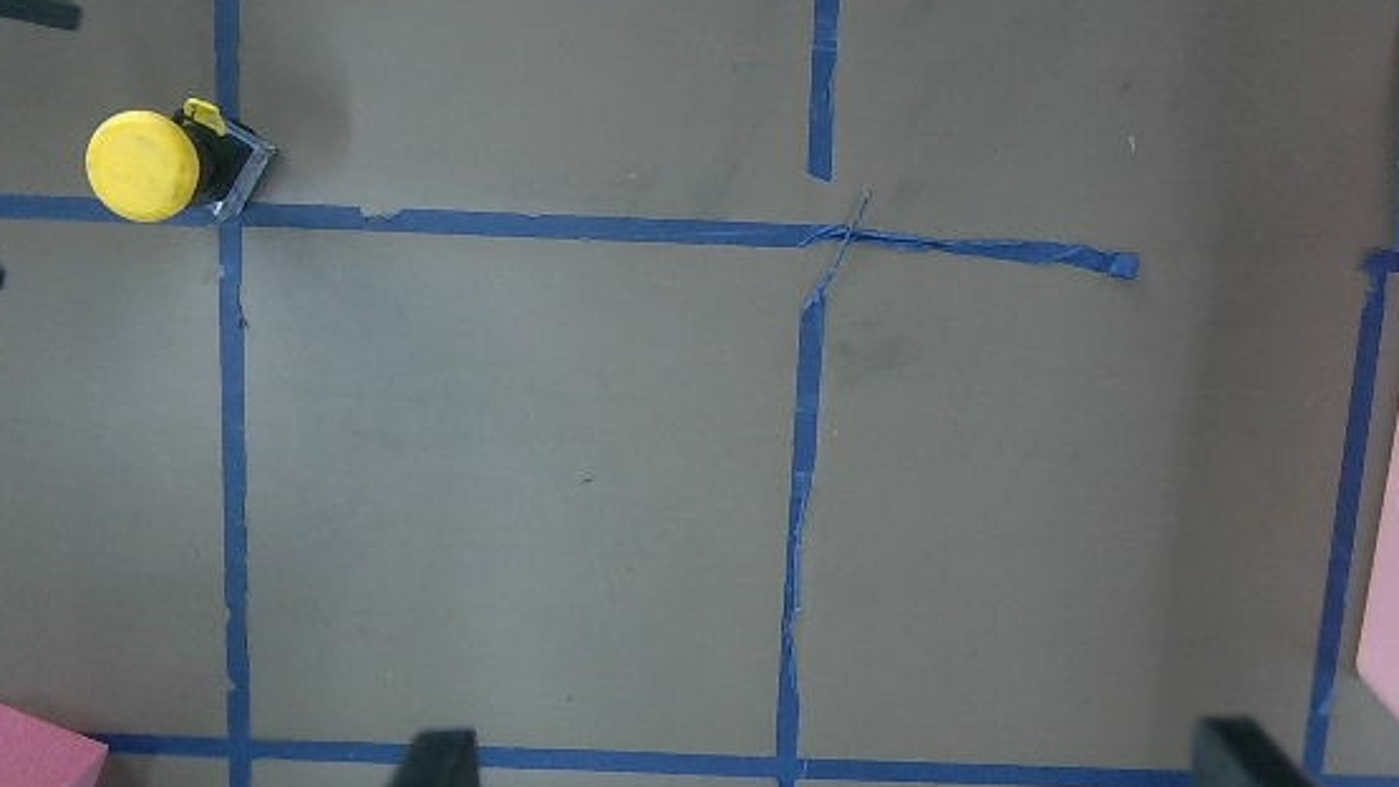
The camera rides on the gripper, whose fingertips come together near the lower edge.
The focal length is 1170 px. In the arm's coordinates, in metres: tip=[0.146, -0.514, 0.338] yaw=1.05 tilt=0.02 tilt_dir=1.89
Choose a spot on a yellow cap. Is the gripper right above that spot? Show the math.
Yellow cap: pixel (139, 155)
Where the gripper would land: (765, 397)
Gap right in the image: about -0.214 m
Gap up in the image: about 0.101 m
Image right, in the arm's axes = (cos(yaw), sin(yaw)) = (cos(1.05), sin(1.05)) = (0.498, 0.867)
Image up, in the arm's axes = (-sin(yaw), cos(yaw)) = (-0.867, 0.498)
Move = gap right * image right + gap up * image up = -0.214 * (0.498, 0.867) + 0.101 * (-0.867, 0.498) = (-0.194, -0.135) m
Target = tip + move = (0.146, -0.514) + (-0.194, -0.135) = (-0.048, -0.649) m
Length of the move = sqrt((-0.194)^2 + (-0.135)^2) = 0.236 m
Lined up (within 0.02 m)? 0.236 >= 0.02, so no
